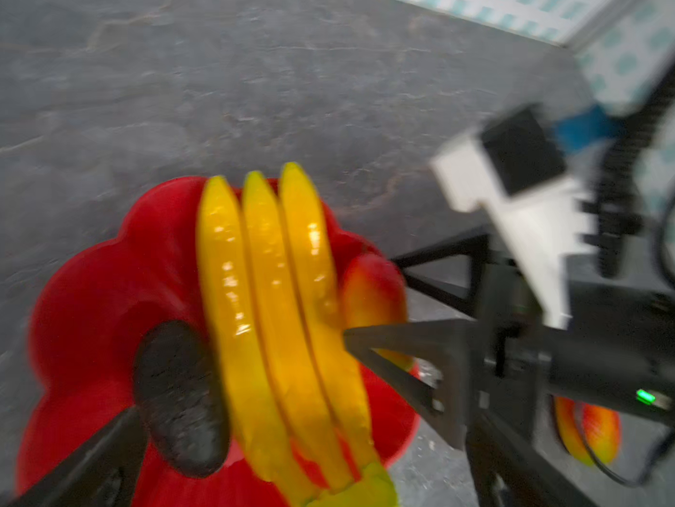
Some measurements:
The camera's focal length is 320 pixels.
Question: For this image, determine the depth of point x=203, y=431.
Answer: 18.8 centimetres

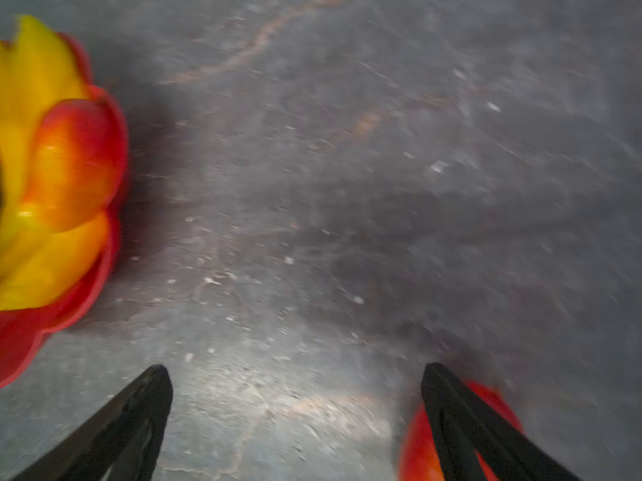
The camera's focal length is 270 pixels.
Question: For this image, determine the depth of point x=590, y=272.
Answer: 16.2 centimetres

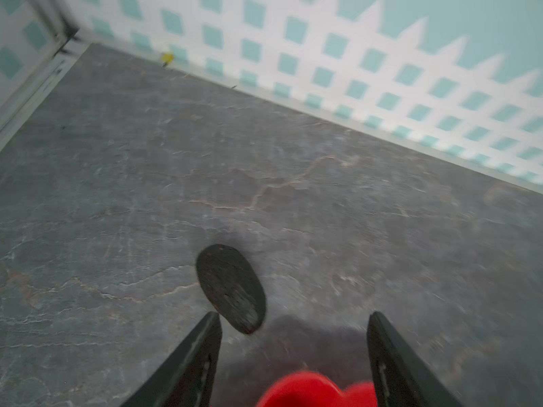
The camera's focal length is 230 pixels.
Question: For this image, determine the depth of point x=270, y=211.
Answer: 31.2 centimetres

